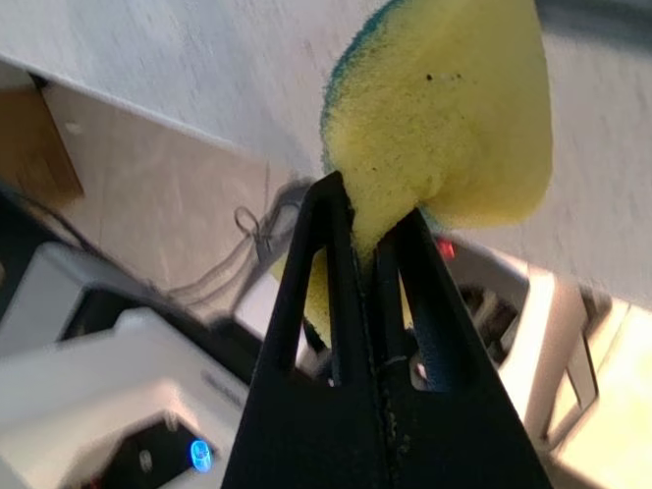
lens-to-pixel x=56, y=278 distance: 0.457 m
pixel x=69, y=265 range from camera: 0.455 m
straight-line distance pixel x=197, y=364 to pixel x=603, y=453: 1.011 m
